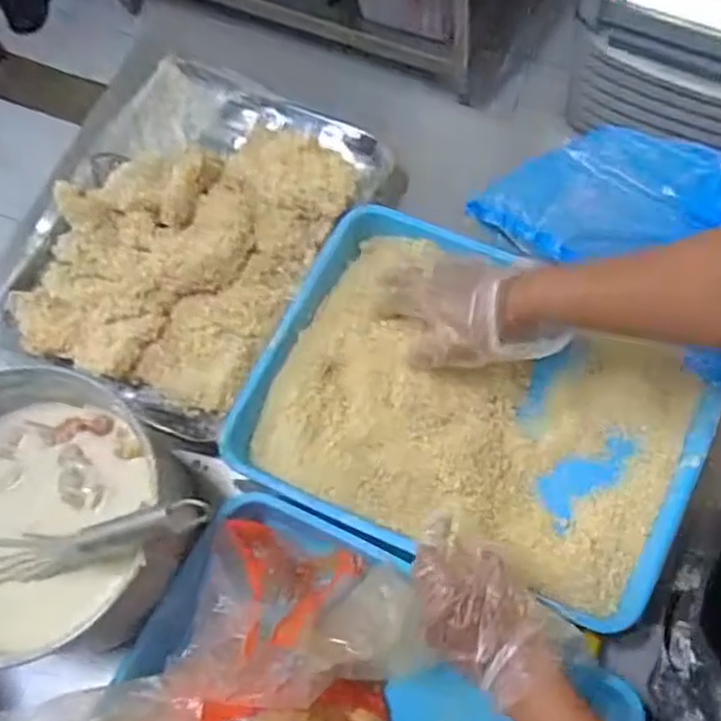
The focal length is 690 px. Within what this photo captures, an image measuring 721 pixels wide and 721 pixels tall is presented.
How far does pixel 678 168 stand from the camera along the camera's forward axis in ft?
2.247

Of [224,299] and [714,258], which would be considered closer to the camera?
[714,258]

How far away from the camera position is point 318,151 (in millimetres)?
802

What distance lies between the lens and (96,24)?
2.160 m

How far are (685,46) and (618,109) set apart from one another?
0.191 meters

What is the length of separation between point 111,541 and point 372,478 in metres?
0.219

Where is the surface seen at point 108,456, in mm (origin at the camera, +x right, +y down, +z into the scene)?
(-207, 88, 630)

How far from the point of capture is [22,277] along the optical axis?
0.767 m

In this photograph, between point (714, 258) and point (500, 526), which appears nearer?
point (714, 258)

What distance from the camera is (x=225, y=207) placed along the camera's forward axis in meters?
0.761

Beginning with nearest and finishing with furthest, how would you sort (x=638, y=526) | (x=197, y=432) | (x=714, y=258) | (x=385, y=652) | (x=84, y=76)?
(x=714, y=258)
(x=385, y=652)
(x=638, y=526)
(x=197, y=432)
(x=84, y=76)

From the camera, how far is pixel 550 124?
1888 millimetres

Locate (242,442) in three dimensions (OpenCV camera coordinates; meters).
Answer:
(-0.105, 0.082, 0.675)

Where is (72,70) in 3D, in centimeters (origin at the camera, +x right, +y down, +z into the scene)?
(-73.3, -73.7, 221.1)

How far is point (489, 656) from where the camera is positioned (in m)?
0.454

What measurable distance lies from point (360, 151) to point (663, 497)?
18.59 inches

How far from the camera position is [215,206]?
2.502 ft

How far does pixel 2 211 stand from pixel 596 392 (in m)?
1.715

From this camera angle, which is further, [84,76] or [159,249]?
[84,76]

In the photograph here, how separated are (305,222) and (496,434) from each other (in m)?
0.296

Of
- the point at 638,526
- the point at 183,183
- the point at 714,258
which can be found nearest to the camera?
the point at 714,258

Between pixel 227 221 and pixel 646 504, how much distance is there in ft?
1.613

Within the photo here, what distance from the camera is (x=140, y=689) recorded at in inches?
20.48
